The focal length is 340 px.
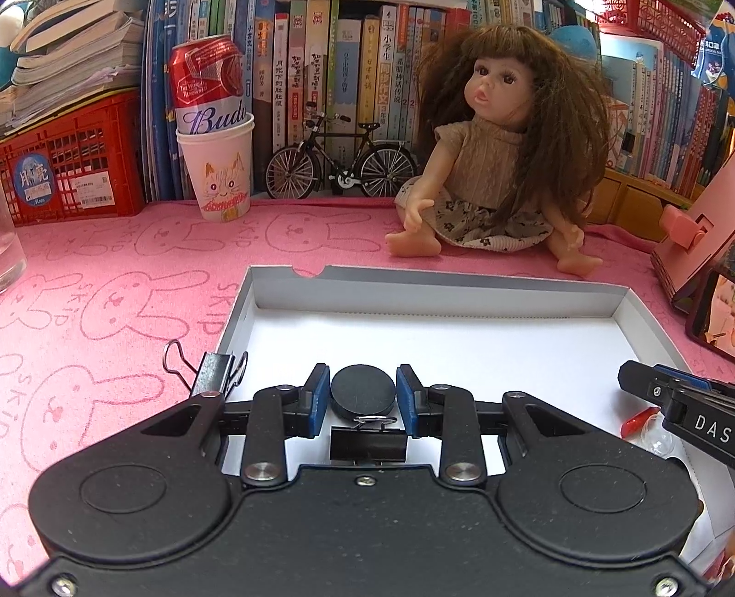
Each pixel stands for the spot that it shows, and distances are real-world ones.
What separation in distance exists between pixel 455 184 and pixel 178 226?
0.282 meters

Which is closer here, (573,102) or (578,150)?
(573,102)

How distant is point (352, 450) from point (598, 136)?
31.3 cm

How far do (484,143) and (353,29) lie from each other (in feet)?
0.651

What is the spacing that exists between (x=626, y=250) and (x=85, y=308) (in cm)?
60.7

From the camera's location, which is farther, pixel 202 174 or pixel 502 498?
pixel 202 174

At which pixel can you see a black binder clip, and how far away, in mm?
(368, 443), 132 mm

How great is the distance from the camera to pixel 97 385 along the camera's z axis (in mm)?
156

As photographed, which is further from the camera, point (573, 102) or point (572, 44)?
point (572, 44)

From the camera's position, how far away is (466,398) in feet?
0.309

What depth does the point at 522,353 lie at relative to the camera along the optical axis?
0.210 metres

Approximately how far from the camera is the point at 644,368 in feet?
0.503

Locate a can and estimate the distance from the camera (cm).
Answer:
[208,84], 23.2 cm

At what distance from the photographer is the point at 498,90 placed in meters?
0.242

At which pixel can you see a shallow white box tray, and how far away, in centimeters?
[437,286], 22.0 centimeters

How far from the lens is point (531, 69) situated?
0.216 meters

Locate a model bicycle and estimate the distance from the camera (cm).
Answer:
(340, 160), 36.8 cm

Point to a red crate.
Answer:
[69, 169]

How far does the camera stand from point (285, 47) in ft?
0.971

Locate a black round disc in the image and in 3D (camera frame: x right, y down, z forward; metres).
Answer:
(362, 383), at (-0.001, 0.047, 0.166)

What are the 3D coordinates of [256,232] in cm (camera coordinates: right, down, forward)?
(-10.4, -5.4, 31.3)

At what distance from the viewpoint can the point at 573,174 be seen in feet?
0.835

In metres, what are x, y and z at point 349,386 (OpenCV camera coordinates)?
(-0.008, 0.048, 0.165)
